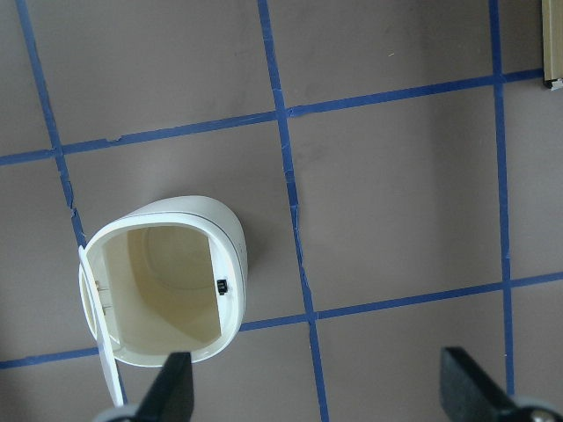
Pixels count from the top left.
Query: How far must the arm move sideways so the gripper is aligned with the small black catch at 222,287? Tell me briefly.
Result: Looks like 6.2 cm to the left.
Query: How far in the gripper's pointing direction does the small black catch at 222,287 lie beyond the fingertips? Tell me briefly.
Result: 16.4 cm more.
